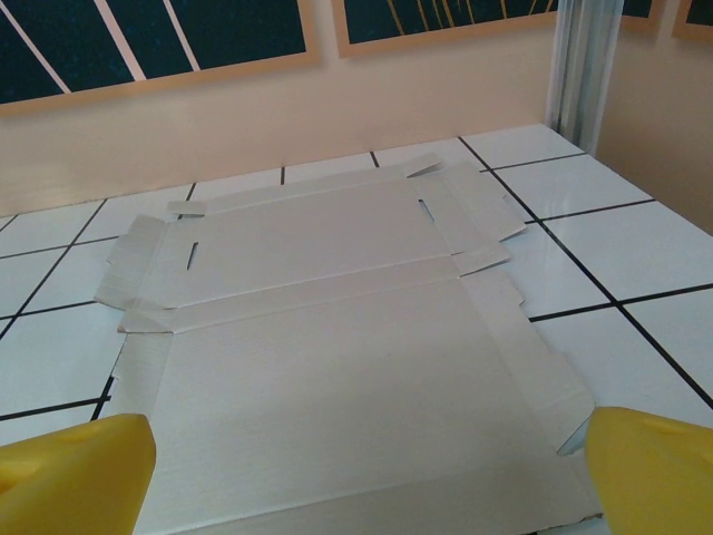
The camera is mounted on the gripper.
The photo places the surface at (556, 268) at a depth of 28.7cm.
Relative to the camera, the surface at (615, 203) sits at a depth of 34.0cm.
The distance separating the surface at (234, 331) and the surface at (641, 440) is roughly 24.0cm.
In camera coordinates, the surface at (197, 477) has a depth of 20.1cm.
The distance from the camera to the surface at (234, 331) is 27.9cm.
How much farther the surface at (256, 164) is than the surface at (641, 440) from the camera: 41.0cm.
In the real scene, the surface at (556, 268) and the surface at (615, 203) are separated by 10.2cm, point to point.
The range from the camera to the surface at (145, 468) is 9.1cm.
